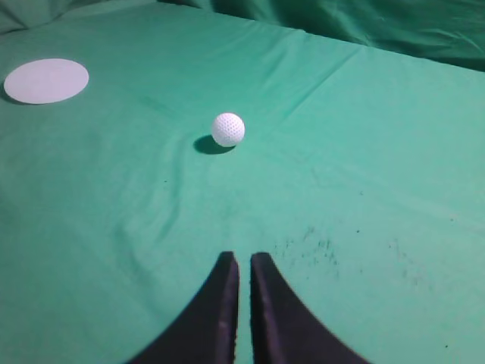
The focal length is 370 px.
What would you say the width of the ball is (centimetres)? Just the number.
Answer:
3.9
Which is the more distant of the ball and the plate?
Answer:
plate
